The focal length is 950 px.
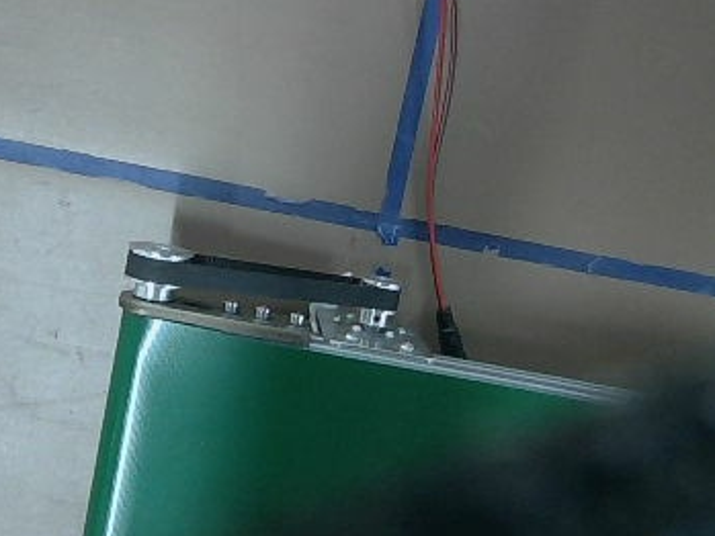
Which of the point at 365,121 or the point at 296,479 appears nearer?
the point at 296,479

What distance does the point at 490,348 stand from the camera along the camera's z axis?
0.487 m

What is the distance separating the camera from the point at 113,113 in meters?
0.445

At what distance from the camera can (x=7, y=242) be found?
0.451 m

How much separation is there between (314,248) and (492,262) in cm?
8.9

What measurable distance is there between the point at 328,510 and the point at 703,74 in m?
0.275

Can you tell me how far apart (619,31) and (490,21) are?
6.3 cm

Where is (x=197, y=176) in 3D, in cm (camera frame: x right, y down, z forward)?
(-7.8, -4.4, 45.5)

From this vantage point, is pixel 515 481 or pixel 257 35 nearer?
pixel 515 481

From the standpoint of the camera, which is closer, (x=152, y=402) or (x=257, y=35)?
(x=152, y=402)

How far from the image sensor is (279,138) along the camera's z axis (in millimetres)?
456

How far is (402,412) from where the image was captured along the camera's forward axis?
16.20 inches

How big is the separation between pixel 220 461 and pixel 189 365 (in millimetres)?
44

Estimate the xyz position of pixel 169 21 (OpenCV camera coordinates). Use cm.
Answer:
(-8.9, -11.7, 44.1)

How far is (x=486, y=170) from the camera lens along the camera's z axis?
47.0 cm

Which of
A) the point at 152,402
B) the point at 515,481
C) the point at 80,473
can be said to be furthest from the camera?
the point at 80,473

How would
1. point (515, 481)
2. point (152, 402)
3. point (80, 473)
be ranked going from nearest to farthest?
point (515, 481) → point (152, 402) → point (80, 473)

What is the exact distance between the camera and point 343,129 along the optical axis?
459 millimetres

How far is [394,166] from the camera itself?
0.465 meters

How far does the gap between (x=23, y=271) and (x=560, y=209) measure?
0.266m

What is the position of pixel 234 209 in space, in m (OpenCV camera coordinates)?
(-0.060, -0.029, 0.460)

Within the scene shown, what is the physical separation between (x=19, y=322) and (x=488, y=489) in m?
0.365

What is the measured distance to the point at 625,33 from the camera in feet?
1.527
